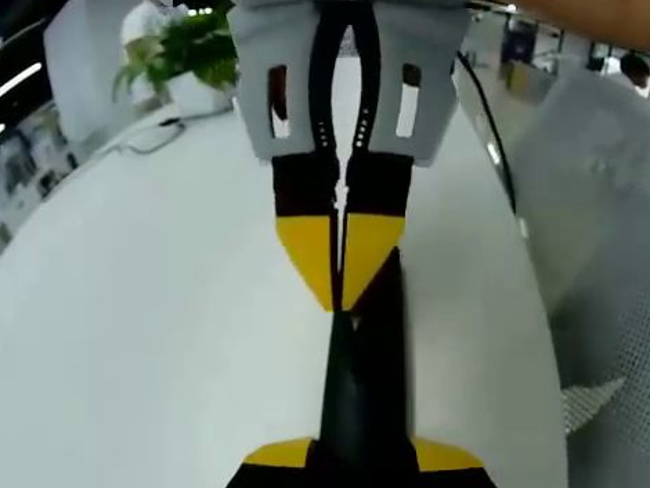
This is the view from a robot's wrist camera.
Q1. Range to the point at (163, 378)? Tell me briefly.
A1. Seen from the camera, the point at (163, 378) lies at a depth of 14.7cm.

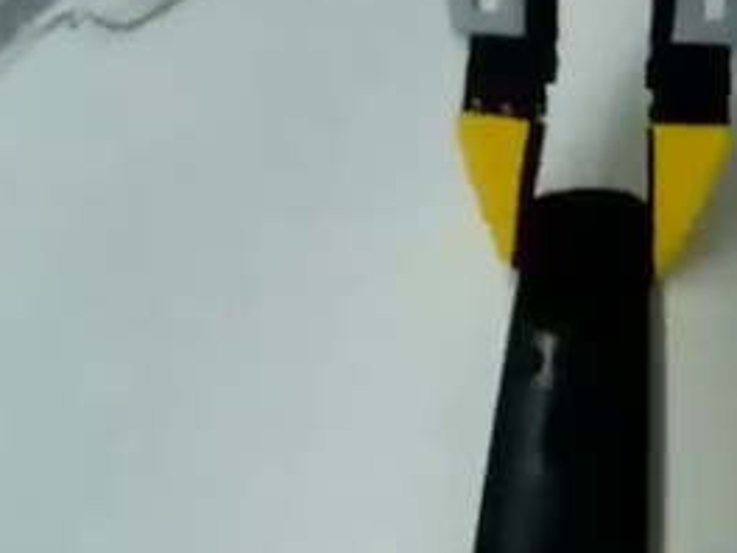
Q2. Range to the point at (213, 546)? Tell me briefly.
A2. Seen from the camera, the point at (213, 546) lies at a depth of 15.4cm.

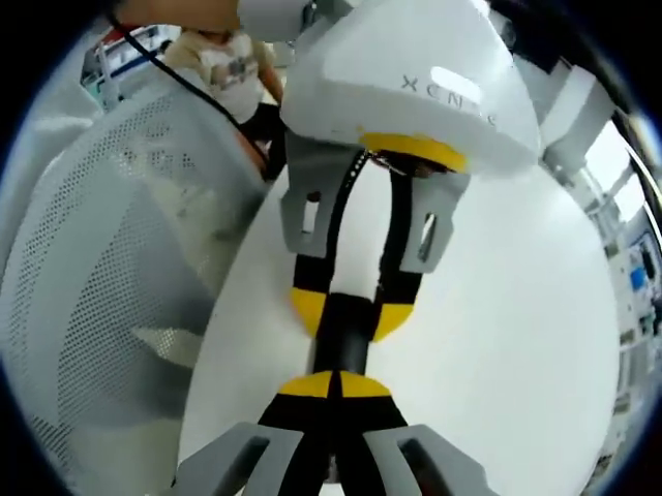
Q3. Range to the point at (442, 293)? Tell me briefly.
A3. Seen from the camera, the point at (442, 293) lies at a depth of 18.8cm.

